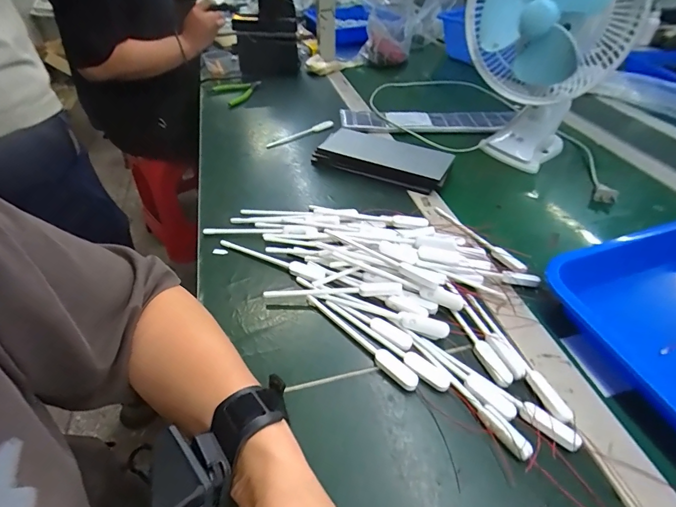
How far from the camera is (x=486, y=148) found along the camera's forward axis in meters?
0.634

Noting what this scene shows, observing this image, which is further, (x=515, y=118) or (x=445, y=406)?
(x=515, y=118)

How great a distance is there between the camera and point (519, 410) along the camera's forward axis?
313 mm

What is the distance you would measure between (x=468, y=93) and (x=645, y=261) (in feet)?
1.769

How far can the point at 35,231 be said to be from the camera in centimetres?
24.9

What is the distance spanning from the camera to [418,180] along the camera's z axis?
1.785 feet

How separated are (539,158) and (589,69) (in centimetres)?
15.9

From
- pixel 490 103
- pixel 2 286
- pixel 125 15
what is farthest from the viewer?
pixel 125 15

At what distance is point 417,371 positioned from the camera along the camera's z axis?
13.29 inches

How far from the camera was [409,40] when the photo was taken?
898mm

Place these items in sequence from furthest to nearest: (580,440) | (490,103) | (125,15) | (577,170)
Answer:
(125,15)
(490,103)
(577,170)
(580,440)

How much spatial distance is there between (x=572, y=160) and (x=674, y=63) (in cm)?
54.7

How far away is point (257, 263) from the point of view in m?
0.449

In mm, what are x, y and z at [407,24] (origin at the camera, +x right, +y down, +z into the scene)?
(167, -549, 901)

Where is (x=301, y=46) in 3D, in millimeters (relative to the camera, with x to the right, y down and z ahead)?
(-98, -557, 1013)

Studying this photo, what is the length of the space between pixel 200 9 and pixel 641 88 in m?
1.097

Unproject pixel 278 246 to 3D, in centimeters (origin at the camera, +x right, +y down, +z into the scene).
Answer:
(-7.2, -0.9, 45.9)

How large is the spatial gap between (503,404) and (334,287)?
194 mm

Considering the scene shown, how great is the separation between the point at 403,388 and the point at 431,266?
0.134 meters

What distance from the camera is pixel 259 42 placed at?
86.6cm

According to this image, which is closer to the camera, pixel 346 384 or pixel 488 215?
pixel 346 384

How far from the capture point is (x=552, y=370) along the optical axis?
34.9cm
